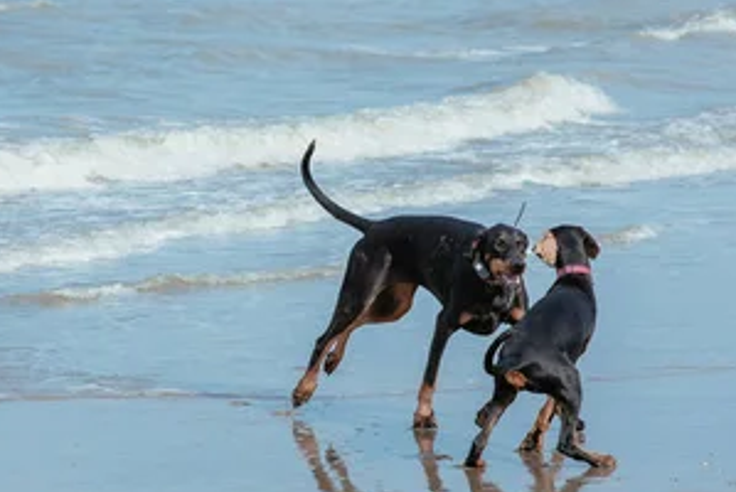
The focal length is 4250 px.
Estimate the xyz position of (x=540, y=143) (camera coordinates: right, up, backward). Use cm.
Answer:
(142, 84, -3504)

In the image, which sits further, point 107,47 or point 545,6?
point 545,6

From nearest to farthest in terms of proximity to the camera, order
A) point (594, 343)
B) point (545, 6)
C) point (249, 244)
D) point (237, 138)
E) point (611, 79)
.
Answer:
point (594, 343) < point (249, 244) < point (237, 138) < point (611, 79) < point (545, 6)

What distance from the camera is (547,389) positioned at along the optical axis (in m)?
15.1

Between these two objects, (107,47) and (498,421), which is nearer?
(498,421)

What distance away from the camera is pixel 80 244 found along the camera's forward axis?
24.8 meters

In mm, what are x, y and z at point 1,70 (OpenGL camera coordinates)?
(-3727, 1788, -43223)

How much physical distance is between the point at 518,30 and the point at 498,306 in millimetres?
39382

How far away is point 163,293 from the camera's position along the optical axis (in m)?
22.2

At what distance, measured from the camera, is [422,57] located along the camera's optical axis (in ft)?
160

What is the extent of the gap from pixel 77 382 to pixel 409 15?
41.5 metres

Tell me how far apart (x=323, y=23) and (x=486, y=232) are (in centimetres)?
3938

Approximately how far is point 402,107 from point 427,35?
16069mm

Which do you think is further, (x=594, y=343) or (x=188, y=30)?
(x=188, y=30)

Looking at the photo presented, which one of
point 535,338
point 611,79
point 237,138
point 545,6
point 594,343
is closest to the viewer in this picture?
point 535,338

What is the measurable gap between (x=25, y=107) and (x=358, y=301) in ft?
66.0

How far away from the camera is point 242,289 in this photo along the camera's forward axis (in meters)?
22.5

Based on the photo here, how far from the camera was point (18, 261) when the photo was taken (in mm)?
23791

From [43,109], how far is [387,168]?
5.85m

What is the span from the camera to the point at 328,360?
18.1 meters

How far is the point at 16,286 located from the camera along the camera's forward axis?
2234cm

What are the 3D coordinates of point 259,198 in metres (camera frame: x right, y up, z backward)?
(-0.74, 0.33, -28.97)

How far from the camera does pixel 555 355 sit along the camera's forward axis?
1513cm
